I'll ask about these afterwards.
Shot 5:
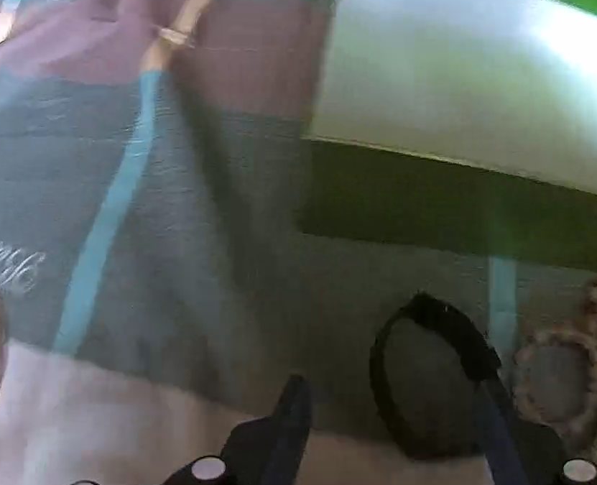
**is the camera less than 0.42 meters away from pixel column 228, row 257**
yes

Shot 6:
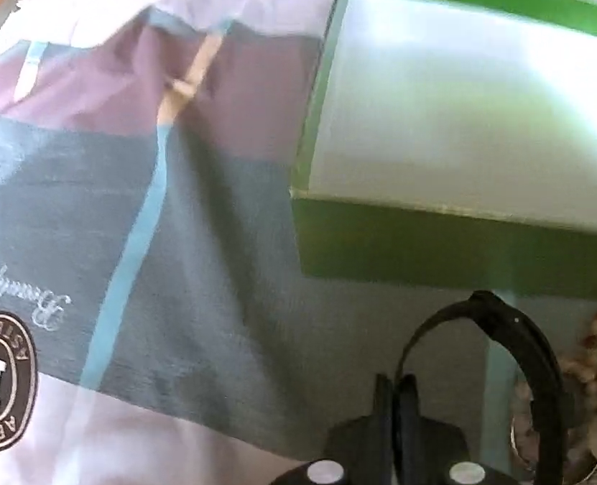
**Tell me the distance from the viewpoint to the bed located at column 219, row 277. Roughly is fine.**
It's about 0.22 meters away.

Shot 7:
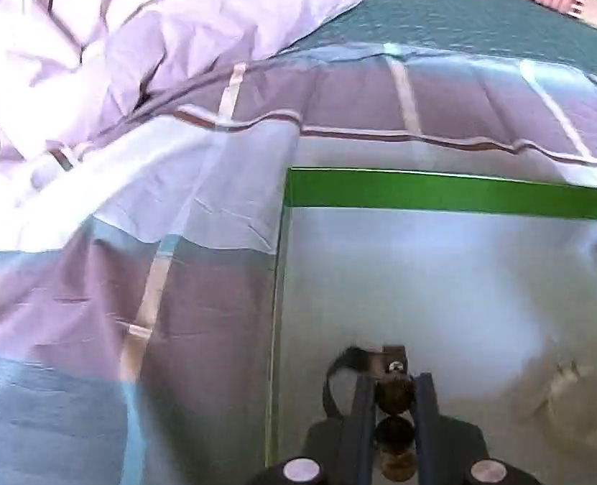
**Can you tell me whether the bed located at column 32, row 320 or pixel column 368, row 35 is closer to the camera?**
the bed located at column 32, row 320

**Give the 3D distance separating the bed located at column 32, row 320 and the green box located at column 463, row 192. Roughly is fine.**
Somewhere around 0.32 meters.

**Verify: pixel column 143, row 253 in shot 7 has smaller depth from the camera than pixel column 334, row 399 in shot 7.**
no

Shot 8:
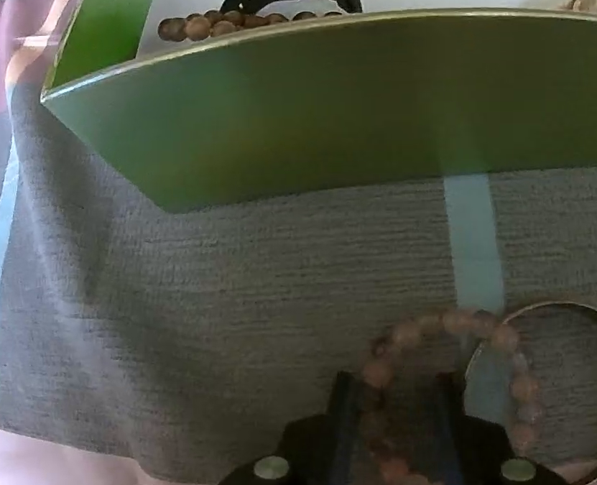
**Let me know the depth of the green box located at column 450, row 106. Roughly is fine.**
Close to 0.10 meters.

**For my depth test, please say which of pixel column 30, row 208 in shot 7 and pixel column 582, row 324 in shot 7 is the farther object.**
It's pixel column 30, row 208 in shot 7.

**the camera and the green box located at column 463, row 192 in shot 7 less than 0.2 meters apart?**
no

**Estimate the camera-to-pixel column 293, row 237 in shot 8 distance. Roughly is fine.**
The depth is 0.14 meters.

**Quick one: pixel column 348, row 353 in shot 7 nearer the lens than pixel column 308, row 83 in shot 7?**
yes

